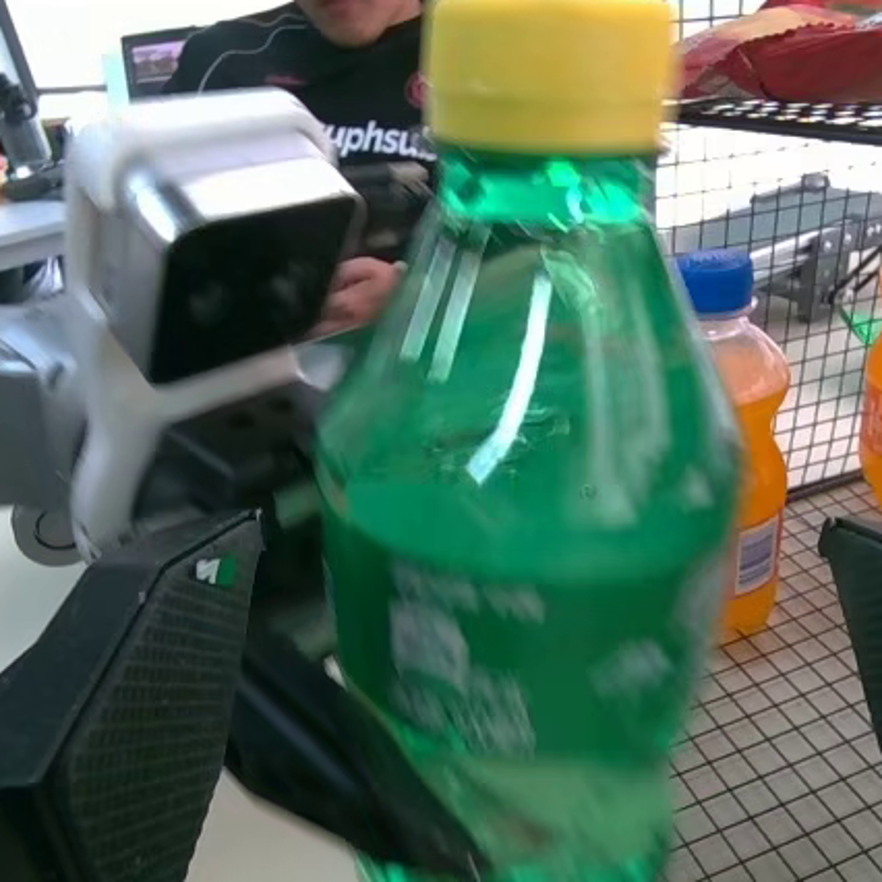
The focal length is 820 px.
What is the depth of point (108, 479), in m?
0.17
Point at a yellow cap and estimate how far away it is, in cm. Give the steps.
Pixel: (535, 69)
Endpoints: (427, 71), (671, 71)
Size in the image = 671 - 427 = 244 px
True size: about 2.8 cm
Distance from the camera = focal length * true size / size in the image = 820 * 2.8 / 244 = 9.4 cm
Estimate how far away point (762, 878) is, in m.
0.26
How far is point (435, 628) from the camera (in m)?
0.10
